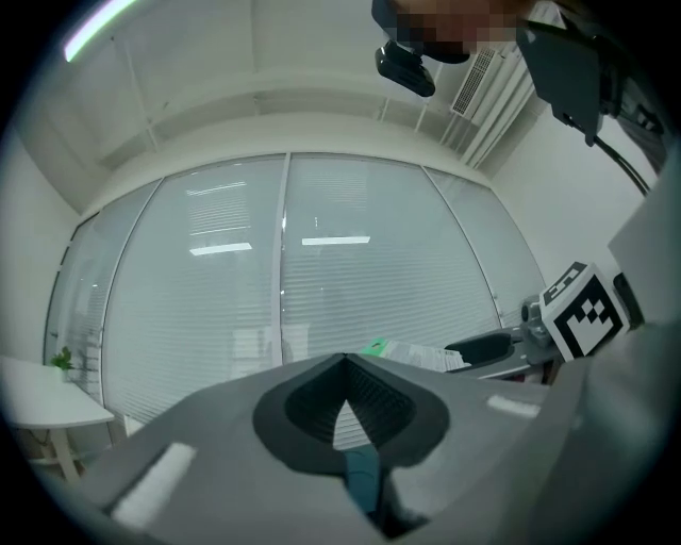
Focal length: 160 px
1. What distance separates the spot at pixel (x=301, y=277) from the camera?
22.8 inches
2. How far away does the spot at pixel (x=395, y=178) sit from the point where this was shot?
36.6 inches
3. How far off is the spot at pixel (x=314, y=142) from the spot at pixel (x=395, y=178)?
26.6 inches
